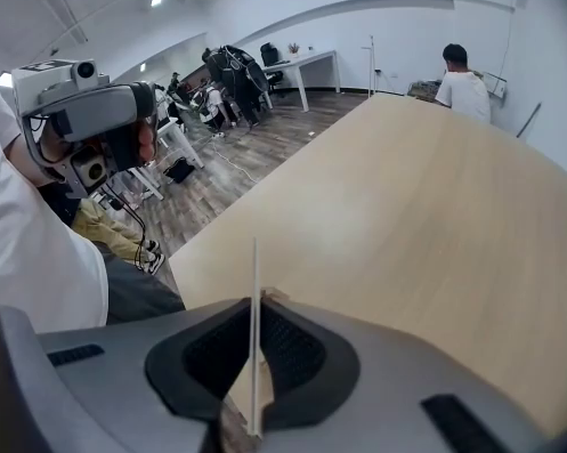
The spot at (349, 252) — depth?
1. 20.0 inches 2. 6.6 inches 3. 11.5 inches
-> 3
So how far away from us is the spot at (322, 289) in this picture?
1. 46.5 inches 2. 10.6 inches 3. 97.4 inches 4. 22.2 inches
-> 2
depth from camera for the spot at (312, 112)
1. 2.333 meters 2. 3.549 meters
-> 1
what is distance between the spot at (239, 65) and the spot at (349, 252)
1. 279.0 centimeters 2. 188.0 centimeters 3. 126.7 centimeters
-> 1
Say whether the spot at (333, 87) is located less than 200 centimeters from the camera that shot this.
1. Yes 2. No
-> 2
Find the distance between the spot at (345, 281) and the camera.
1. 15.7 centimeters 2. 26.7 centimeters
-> 2
